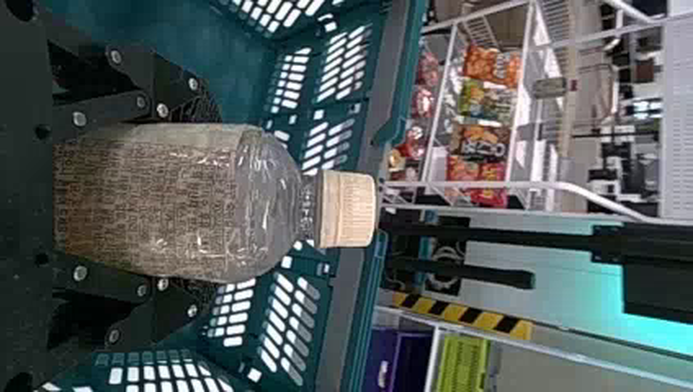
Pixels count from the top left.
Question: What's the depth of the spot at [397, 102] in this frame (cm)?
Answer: Roughly 34.1 cm.

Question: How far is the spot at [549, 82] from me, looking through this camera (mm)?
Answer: The camera is 1197 mm from the spot at [549, 82].

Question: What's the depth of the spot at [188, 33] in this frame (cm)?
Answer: That's 42.5 cm.

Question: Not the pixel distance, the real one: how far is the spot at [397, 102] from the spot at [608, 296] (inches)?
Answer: 69.8 in or so.

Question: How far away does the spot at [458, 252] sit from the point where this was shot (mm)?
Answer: Somewhere near 2125 mm.

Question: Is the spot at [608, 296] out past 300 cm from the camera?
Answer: nope

